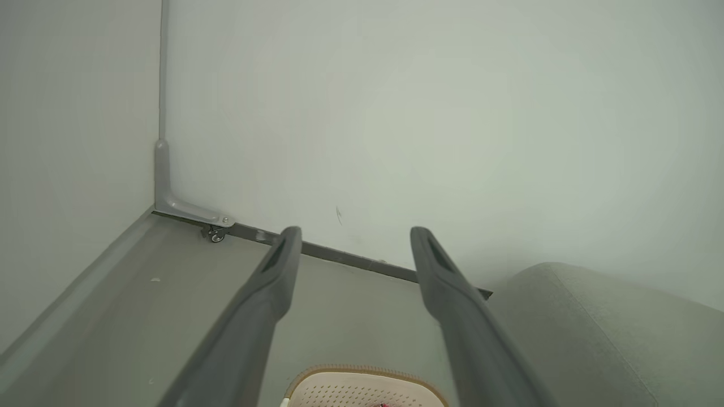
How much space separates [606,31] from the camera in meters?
0.57

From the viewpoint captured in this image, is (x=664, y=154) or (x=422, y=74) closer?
(x=422, y=74)

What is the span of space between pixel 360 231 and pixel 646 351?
0.68 metres

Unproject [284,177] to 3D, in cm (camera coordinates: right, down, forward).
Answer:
(-21.5, -10.9, 75.7)

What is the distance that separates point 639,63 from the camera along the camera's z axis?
59.7cm

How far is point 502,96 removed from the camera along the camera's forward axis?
0.65 meters

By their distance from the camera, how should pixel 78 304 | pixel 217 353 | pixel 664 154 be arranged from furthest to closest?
pixel 664 154 → pixel 78 304 → pixel 217 353

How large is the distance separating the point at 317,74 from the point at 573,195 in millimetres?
786

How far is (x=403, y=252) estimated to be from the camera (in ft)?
2.98

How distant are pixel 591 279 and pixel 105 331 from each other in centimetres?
104.8

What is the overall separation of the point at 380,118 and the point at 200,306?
24.29 inches

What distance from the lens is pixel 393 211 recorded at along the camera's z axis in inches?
32.35

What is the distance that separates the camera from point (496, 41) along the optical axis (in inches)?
23.07

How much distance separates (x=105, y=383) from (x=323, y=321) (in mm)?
440

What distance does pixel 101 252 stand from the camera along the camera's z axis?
54.8 centimetres

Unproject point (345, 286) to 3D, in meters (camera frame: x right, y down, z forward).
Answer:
(-0.051, 0.214, 0.849)

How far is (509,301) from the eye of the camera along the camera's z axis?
0.71 meters

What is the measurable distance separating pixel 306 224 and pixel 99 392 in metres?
0.56

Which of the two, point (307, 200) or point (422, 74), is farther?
point (307, 200)

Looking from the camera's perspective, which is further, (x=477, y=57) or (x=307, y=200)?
(x=307, y=200)

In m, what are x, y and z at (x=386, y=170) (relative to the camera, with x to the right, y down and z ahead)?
(0.065, -0.127, 0.750)

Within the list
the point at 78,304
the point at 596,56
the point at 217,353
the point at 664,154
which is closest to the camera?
the point at 217,353

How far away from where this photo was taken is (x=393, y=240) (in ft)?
2.89
